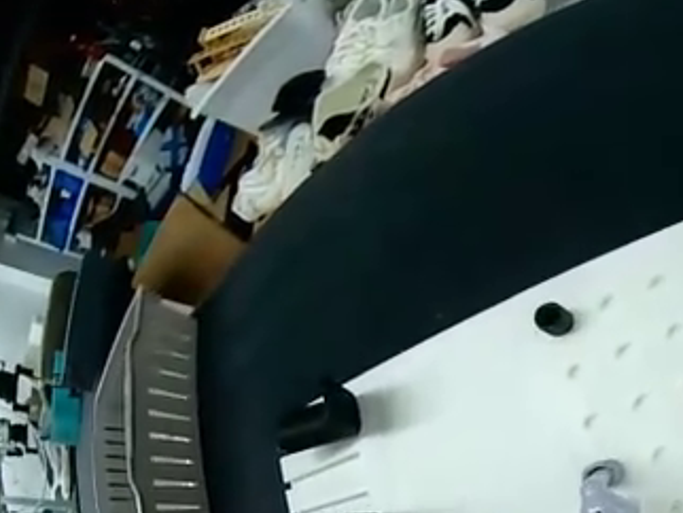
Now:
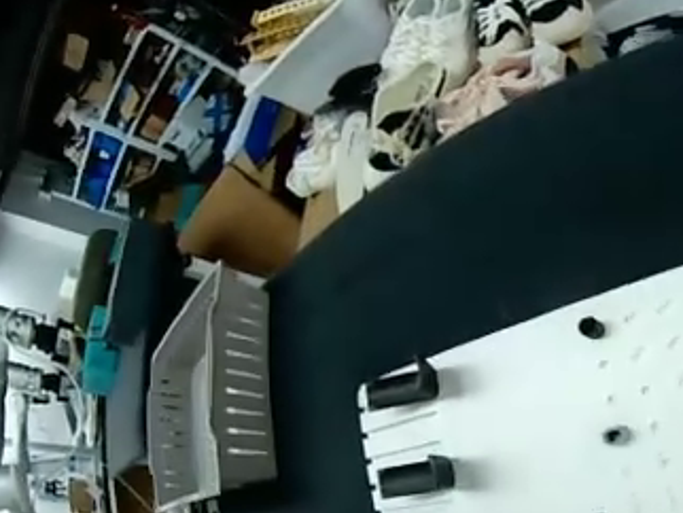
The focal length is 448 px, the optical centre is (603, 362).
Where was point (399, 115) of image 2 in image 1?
[341, 119]
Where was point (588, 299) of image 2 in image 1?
[550, 281]
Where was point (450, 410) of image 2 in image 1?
[377, 450]
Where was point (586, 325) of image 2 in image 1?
[546, 315]
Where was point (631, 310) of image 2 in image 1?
[609, 290]
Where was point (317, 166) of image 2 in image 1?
[262, 186]
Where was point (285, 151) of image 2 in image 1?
[235, 177]
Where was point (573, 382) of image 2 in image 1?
[534, 399]
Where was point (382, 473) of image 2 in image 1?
out of view
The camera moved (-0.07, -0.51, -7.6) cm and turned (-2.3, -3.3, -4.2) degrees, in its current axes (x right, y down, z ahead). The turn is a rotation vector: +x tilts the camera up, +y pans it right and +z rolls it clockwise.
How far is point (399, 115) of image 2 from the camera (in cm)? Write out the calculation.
Match in image 1: (341, 119)
Lens distortion: too large to triangulate
Depth by eye ~ 57.7 cm
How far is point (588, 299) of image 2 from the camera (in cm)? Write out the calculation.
Match in image 1: (550, 281)
Lens distortion: small
Corrected for the turn = (550, 281) rotated by (2.3, 3.3, 4.2) degrees = (582, 260)
Shift in y = 260 - 299 = -39 px
Pixels from centre = 260 - 362 = -102 px
Depth = (focal length * move down - pixels from centre * move ahead) / shift = (448 * (-0.51) - (-102) * (-7.6)) / (-39) = (-228.48 - 775.2) / (-39) = -1003.68 / (-39) = 25.7 cm
